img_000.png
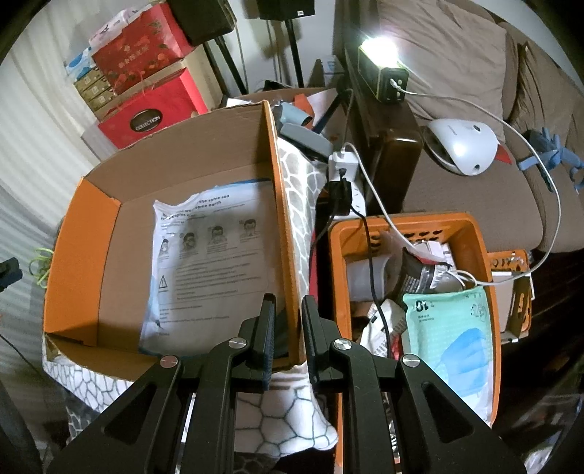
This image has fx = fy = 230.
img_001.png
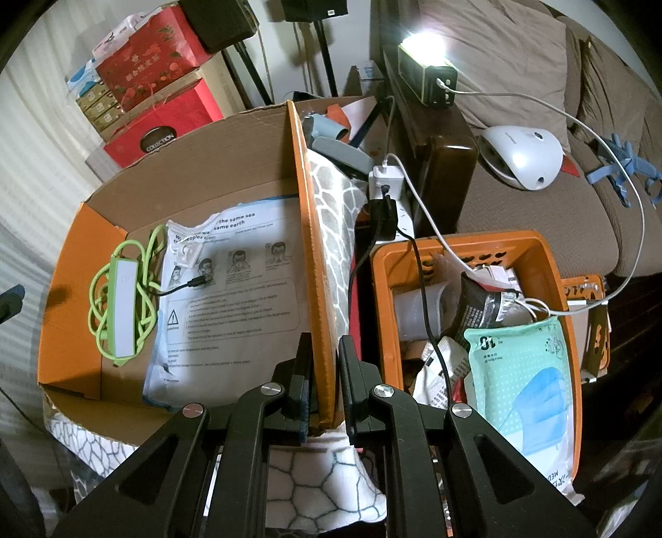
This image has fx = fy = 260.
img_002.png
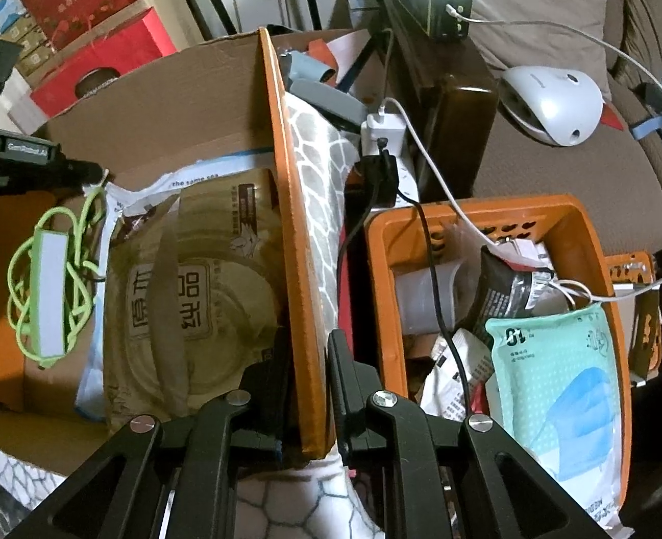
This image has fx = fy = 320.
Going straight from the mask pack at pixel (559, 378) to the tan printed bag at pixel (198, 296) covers two hundred forty-nine millimetres.
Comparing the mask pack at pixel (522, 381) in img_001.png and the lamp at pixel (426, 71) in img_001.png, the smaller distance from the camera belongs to the mask pack.
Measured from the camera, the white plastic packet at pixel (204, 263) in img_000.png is two hundred eighteen millimetres away.
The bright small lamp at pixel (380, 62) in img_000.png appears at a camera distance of two hundred eighty-two millimetres.
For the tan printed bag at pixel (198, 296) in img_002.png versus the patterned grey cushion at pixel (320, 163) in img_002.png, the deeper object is the patterned grey cushion.
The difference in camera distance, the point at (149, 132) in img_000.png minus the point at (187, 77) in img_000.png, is ninety-two millimetres.
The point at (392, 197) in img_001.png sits four hundred fourteen millimetres from the camera.
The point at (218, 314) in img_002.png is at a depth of one hundred nineteen millimetres.
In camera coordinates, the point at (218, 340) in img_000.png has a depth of one hundred eighty-five millimetres.
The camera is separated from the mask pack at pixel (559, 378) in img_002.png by one hundred eighty-two millimetres.
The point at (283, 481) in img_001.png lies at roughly one hundred forty millimetres from the camera.
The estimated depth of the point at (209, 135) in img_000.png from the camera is two hundred thirty-four millimetres.
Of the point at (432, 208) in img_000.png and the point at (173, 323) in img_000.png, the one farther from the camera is the point at (432, 208) in img_000.png.
